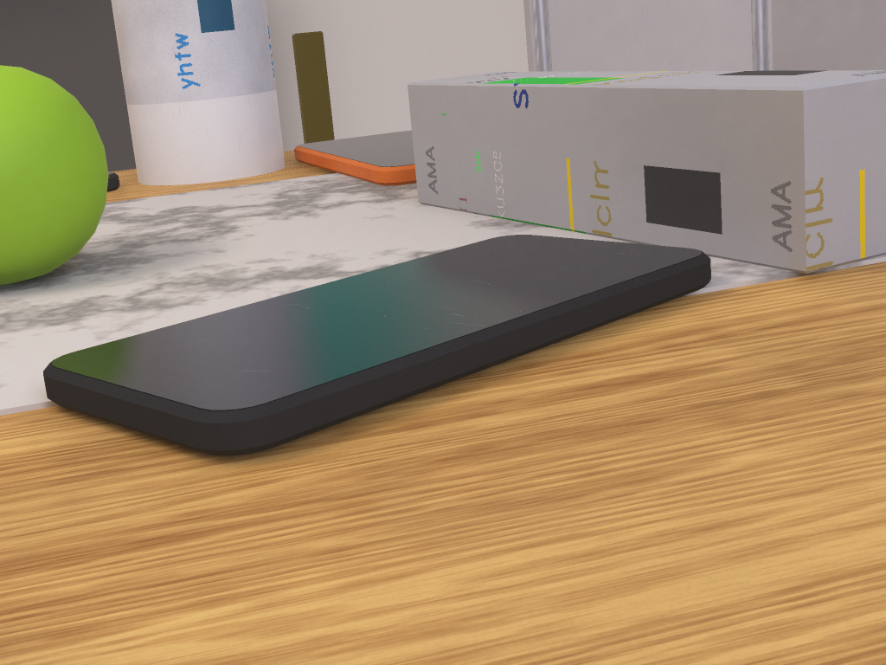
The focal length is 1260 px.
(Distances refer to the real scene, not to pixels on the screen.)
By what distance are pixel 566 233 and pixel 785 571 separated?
0.801ft

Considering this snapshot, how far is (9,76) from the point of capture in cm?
37.6

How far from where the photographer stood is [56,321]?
13.30 inches

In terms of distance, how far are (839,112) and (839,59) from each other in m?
4.379

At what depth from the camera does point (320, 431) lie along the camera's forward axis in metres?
0.232

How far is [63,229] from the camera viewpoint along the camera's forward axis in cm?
38.0

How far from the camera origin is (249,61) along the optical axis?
0.623 meters

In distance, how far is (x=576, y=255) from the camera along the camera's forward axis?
0.320 meters

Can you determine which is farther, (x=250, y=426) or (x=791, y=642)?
(x=250, y=426)

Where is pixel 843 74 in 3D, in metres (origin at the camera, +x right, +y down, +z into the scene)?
(0.104, -0.067, 0.327)

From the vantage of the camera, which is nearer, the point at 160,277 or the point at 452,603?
the point at 452,603

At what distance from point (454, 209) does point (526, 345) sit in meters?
0.204

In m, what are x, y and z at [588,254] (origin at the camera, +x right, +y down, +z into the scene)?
(0.037, -0.020, 0.321)

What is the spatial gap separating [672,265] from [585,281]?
0.024m

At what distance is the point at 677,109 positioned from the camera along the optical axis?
0.343 m

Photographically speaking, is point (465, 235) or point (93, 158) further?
point (465, 235)

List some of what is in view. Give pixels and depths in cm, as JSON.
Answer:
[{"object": "box", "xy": [667, 158], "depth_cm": 35.1}]

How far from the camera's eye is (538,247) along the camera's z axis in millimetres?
336
